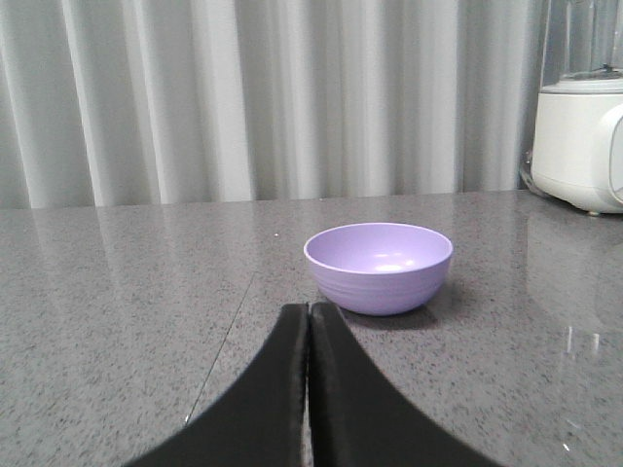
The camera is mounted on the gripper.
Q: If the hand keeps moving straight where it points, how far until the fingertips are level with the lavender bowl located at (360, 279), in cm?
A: 23.4 centimetres
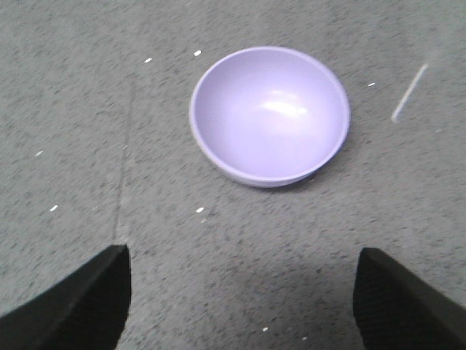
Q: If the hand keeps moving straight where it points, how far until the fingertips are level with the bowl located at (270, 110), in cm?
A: 27.3 centimetres
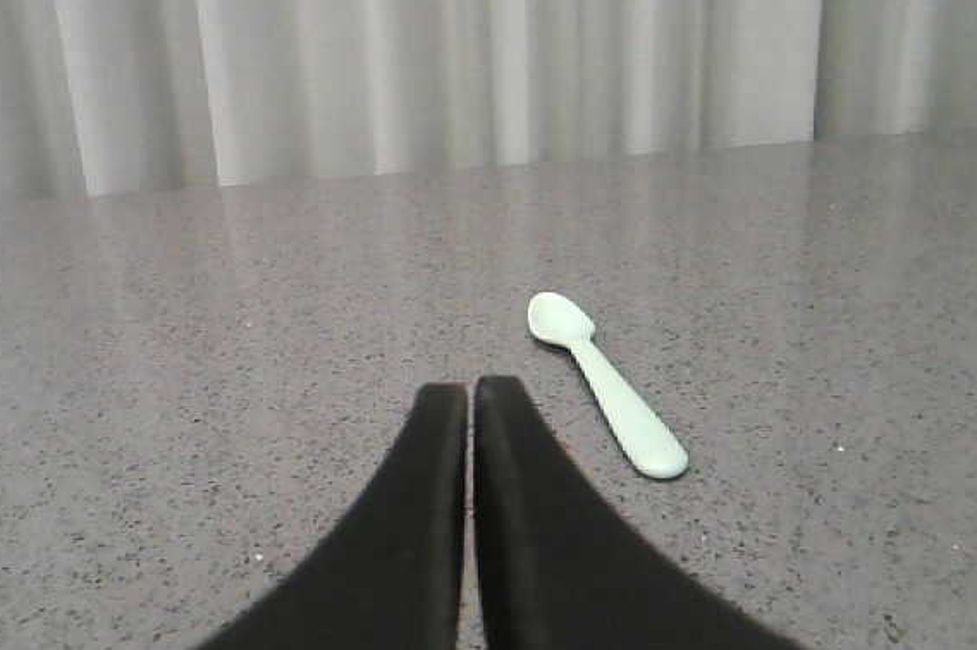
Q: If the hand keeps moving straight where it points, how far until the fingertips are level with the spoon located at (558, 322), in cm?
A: 28.4 centimetres
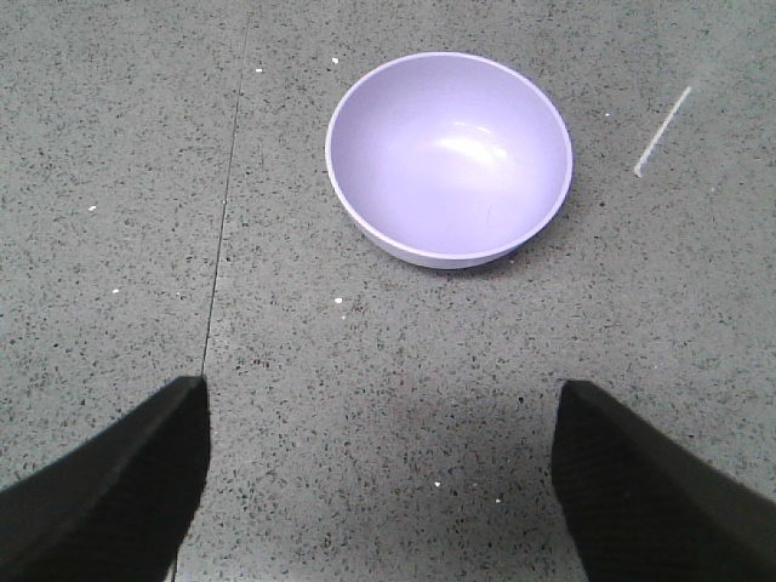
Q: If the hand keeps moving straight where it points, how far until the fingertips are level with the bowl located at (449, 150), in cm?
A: 27.3 centimetres
